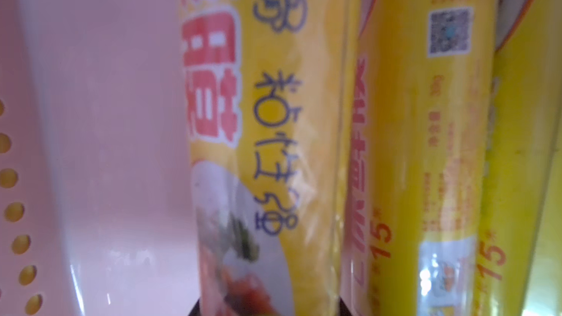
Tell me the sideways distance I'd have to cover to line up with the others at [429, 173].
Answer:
4.9 cm right.
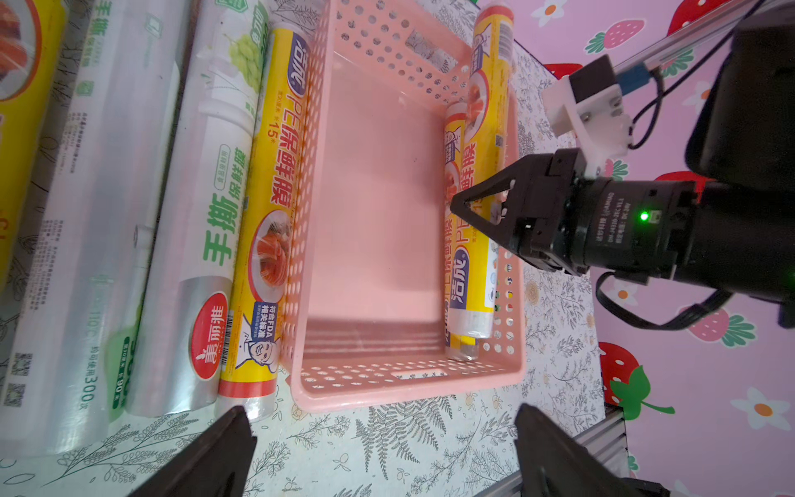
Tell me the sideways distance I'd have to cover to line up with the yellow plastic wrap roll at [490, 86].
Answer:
10.2 cm right.
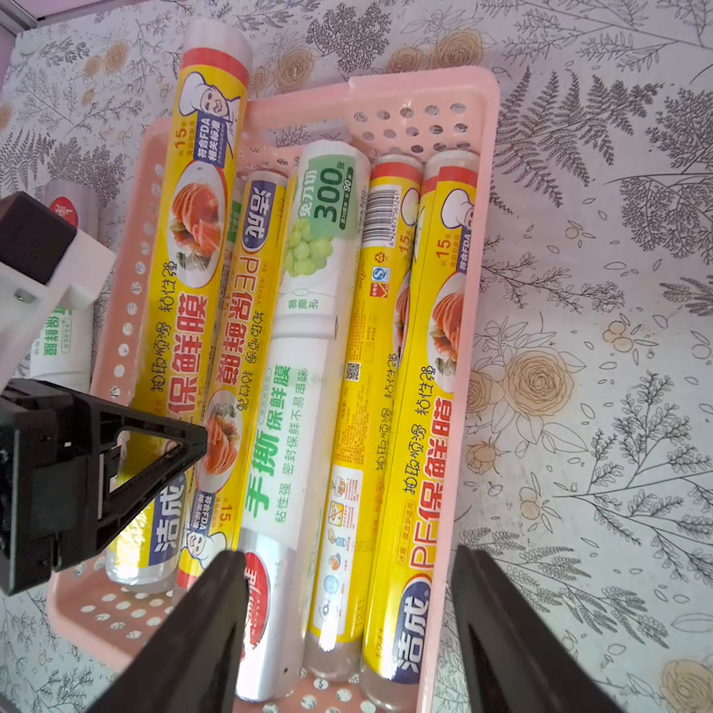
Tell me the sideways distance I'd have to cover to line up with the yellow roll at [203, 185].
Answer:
9.0 cm left.
